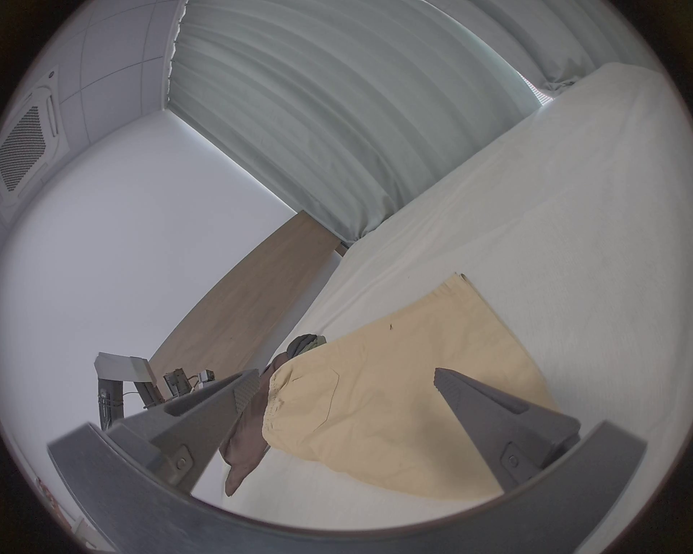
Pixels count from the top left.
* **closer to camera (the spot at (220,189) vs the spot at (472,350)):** the spot at (472,350)
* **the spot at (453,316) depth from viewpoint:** 22.2 centimeters
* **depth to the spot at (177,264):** 85.2 centimeters
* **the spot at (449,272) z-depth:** 30.6 centimeters
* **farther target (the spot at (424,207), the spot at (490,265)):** the spot at (424,207)
